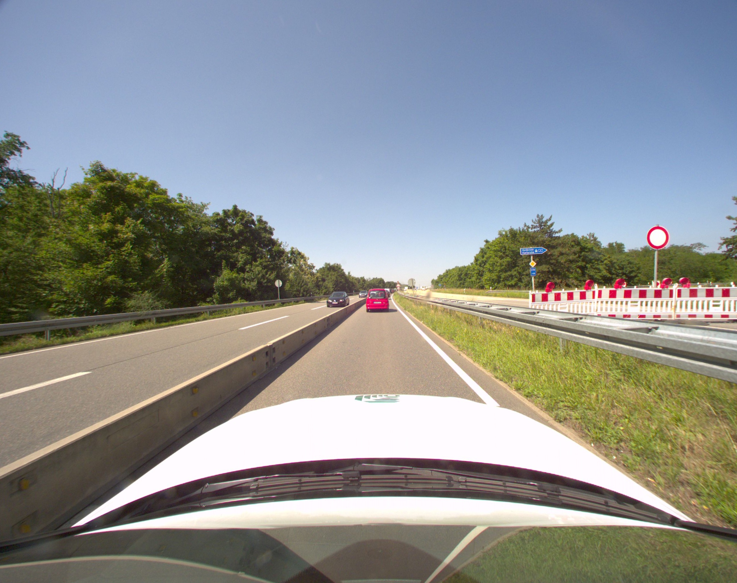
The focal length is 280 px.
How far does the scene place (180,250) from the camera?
3127 centimetres

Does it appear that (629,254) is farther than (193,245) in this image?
Yes

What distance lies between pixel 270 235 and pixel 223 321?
893 inches

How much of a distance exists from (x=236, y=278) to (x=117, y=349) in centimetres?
2172

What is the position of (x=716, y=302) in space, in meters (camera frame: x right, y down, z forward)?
(15.19, 0.54, 12.22)

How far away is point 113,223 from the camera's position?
17.6m

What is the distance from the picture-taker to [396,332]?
991 cm

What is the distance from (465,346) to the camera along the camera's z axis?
6.70 m

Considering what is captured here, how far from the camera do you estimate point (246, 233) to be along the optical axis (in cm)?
3343

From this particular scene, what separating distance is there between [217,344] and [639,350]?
363 inches

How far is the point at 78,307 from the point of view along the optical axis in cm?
1441

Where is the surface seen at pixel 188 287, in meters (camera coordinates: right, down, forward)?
(-22.29, -0.25, 33.16)

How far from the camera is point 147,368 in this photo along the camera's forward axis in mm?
5746

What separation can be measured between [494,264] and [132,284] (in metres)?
47.3

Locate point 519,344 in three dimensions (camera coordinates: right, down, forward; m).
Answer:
(2.76, 1.01, 5.21)

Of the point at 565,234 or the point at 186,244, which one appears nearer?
the point at 186,244

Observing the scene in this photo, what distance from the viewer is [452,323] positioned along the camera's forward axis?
1027 cm

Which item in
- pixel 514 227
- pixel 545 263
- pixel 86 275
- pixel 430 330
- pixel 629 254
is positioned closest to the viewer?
pixel 430 330

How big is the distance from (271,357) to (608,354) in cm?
548

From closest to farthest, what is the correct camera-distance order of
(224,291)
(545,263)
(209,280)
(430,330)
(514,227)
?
(430,330) < (224,291) < (209,280) < (545,263) < (514,227)

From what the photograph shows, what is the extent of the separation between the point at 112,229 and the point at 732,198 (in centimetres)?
5433

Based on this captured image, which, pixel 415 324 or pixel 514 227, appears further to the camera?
pixel 514 227

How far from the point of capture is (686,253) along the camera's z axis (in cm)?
7931
